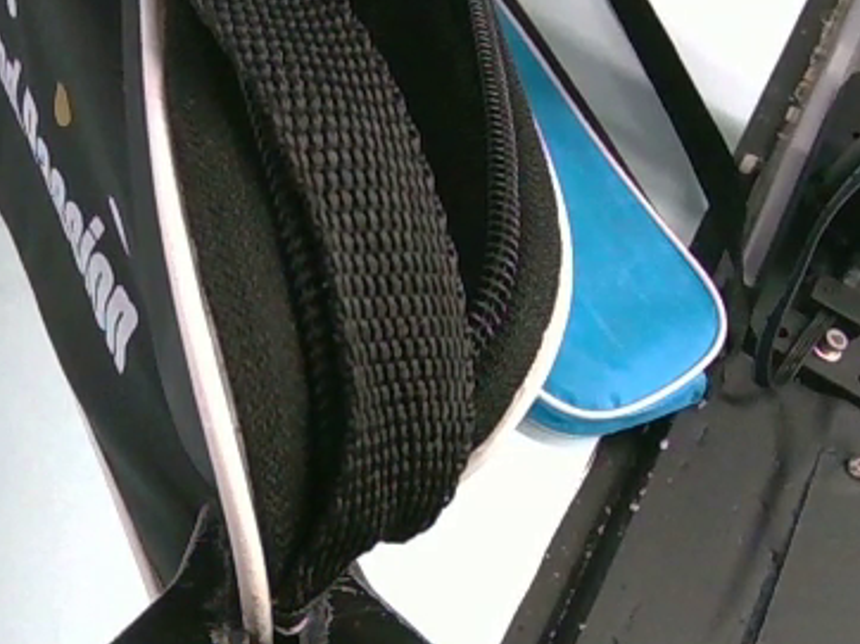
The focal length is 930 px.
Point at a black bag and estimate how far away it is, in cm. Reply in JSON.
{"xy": [229, 91], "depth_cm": 10.3}
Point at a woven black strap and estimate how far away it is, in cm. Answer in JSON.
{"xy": [367, 241], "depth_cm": 9.9}
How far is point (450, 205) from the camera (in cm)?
12.1
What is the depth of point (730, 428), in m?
0.38
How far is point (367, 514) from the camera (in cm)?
10.3
